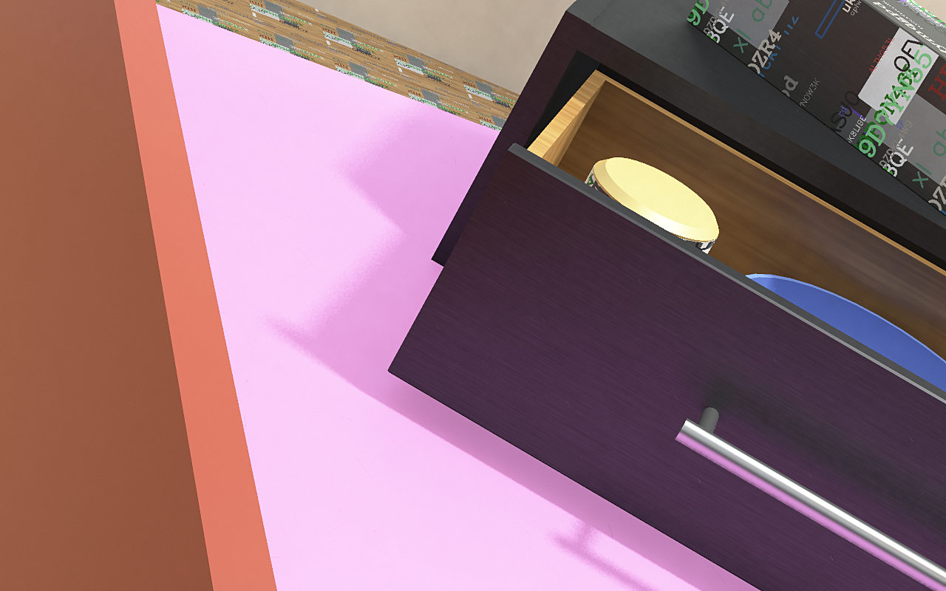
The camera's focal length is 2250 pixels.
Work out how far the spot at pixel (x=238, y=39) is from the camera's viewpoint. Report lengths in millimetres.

Roughly 1362 mm.

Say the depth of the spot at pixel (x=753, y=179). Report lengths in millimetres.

Depth: 1228 mm.

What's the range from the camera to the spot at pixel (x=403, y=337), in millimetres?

1120 mm.

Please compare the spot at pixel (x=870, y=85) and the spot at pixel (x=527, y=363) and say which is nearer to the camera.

It's the spot at pixel (x=527, y=363).

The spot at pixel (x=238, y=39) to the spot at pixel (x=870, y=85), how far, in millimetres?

396 mm or so.

